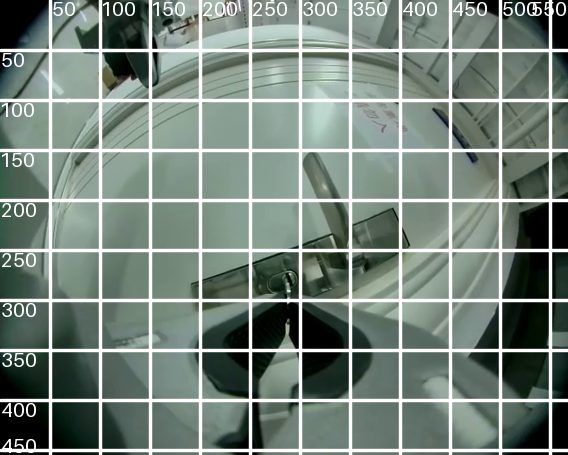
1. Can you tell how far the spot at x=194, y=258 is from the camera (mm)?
Maybe 185 mm.
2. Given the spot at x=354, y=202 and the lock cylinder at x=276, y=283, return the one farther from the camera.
Probably the spot at x=354, y=202.
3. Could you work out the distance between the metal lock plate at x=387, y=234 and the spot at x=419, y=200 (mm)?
Best guess: 119 mm.
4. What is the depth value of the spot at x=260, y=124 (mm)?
The camera is 246 mm from the spot at x=260, y=124.
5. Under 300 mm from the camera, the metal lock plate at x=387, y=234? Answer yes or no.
yes
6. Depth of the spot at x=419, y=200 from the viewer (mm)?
204 mm or so.
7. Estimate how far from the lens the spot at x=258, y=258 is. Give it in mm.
The spot at x=258, y=258 sits about 186 mm away.
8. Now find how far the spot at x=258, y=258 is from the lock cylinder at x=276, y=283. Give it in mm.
Best guess: 42 mm.
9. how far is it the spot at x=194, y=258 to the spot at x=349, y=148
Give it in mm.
Approximately 319 mm.
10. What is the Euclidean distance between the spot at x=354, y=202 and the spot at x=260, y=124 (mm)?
approx 238 mm
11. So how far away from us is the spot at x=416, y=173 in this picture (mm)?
About 218 mm from the camera.
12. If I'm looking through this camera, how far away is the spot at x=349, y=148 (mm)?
The depth is 229 mm.
